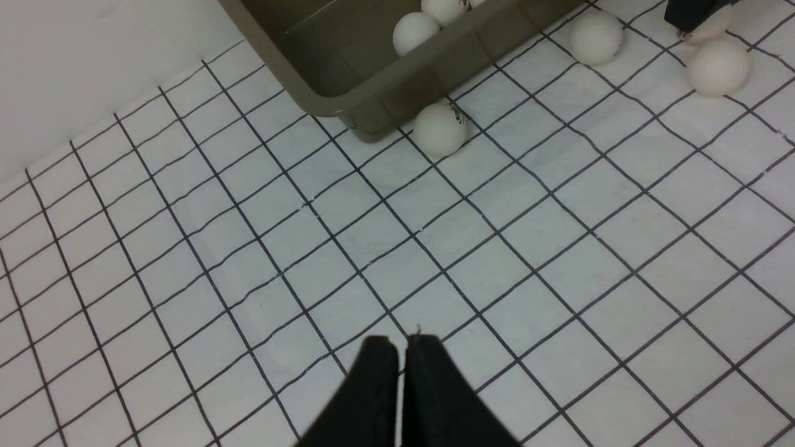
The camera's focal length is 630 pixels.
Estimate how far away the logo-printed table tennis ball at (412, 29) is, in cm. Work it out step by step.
Actual size ≈ 3.7 cm
Edges: (393, 43), (432, 16)
Apparent size = sqrt((432 - 393)^2 + (43 - 16)^2) = 47 px
Distance = focal length * actual size / apparent size = 630 * 3.7 / 47 = 49.6 cm
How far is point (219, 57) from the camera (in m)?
0.594
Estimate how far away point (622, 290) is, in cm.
40.1
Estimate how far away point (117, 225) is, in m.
0.525
